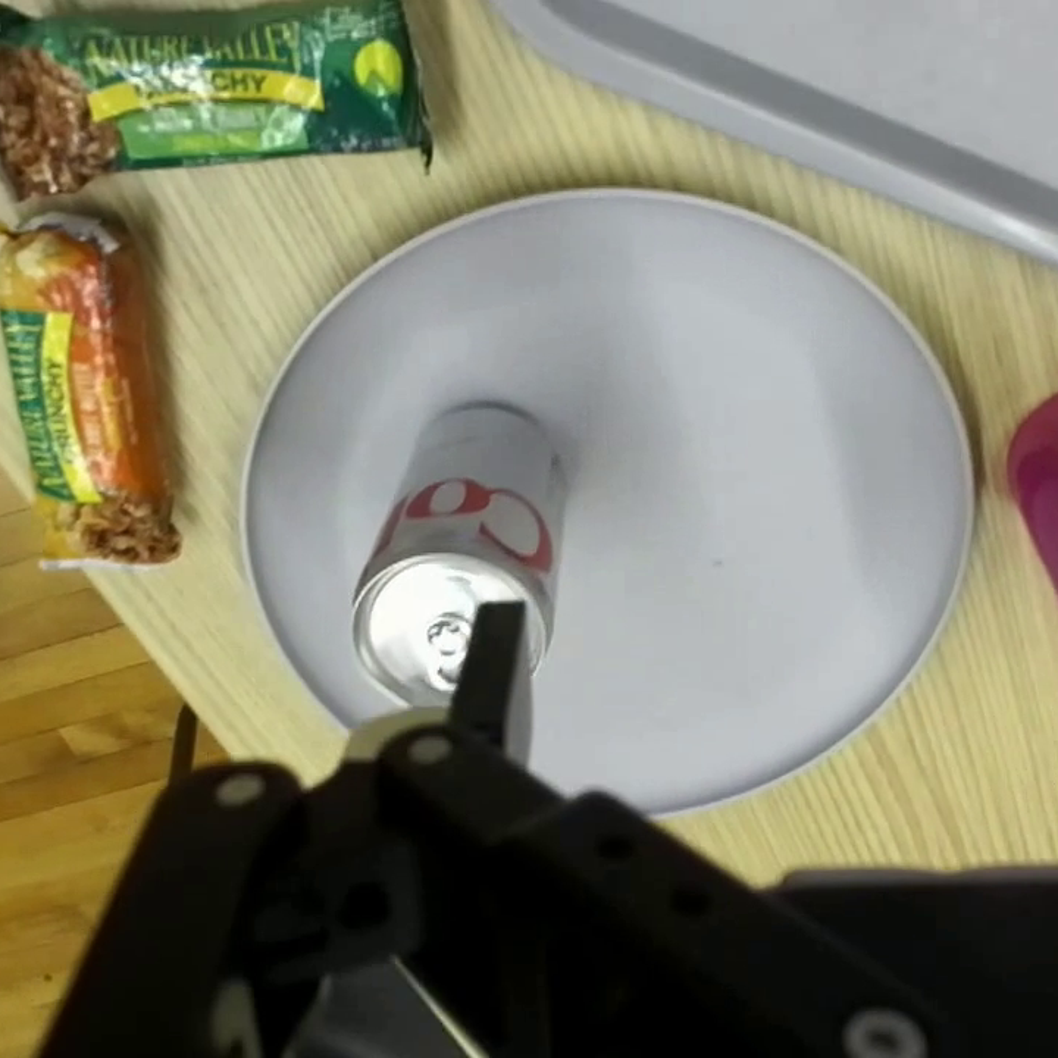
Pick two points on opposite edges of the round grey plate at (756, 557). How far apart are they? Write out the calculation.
Actual span: about 26.0 cm
Opposite edges: (270, 389), (956, 587)
Span in the image = sqrt((956 - 270)^2 + (587 - 389)^2) = 714 px
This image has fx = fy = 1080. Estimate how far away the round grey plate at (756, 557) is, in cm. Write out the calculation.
Depth = focal length * actual span / span in the image = 1080 * 26.0 / 714 = 39.3 cm
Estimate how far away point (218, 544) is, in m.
0.405
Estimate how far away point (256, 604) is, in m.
0.403
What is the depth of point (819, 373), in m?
0.371
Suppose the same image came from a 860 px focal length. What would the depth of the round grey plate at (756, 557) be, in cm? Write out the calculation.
Depth = focal length * actual span / span in the image = 860 * 26.0 / 714 = 31.3 cm
